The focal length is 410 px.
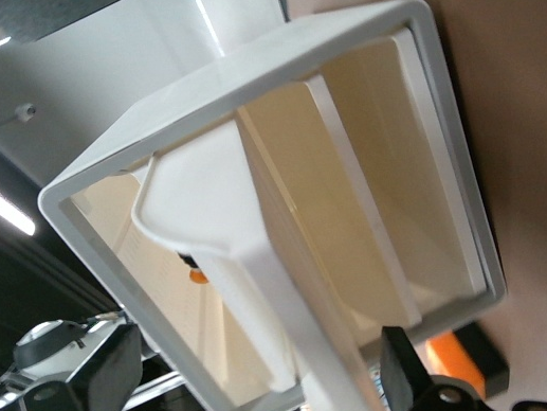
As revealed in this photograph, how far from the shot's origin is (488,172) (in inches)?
11.93

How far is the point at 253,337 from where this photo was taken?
35.4 cm

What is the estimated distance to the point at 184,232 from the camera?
0.622 feet

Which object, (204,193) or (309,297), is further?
(204,193)

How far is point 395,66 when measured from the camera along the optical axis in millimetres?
298

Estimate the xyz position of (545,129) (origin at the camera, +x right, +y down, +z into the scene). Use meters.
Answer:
(0.152, -0.042, 0.221)

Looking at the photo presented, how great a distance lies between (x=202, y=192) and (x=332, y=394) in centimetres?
11.8

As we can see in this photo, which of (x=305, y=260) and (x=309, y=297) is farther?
(x=305, y=260)

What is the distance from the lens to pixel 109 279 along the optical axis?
0.307m

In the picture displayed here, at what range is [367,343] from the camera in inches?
15.25

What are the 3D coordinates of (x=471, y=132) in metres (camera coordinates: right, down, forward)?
(0.149, -0.054, 0.301)

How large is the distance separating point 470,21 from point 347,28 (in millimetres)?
74

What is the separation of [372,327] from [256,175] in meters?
0.228

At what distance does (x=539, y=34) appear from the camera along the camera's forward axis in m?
0.193

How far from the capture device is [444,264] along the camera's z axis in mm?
411

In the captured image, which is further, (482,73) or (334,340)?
(482,73)

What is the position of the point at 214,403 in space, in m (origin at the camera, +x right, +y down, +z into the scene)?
(-0.054, 0.181, 0.382)

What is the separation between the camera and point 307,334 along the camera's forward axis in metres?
0.178

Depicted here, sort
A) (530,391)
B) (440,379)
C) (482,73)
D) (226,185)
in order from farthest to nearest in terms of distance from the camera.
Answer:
(530,391) → (482,73) → (226,185) → (440,379)

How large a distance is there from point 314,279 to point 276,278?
0.168 feet

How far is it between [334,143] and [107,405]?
0.726 feet

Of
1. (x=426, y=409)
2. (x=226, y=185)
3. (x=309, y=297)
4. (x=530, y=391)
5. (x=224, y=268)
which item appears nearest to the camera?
(x=426, y=409)

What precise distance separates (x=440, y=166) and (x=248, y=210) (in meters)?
0.199
